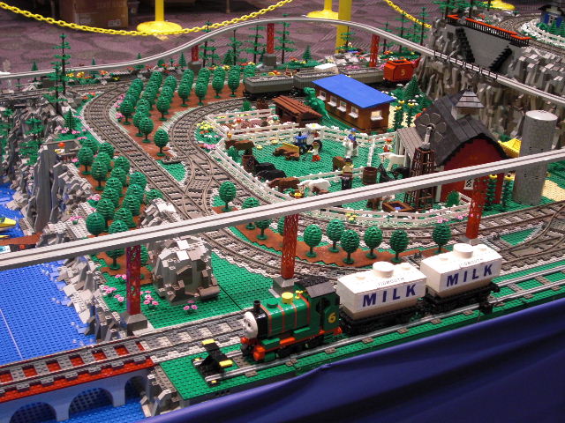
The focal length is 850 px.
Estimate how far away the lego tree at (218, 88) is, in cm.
232.1
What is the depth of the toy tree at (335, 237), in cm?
151.4
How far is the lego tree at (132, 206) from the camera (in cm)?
158.6
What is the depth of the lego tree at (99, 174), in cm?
171.7
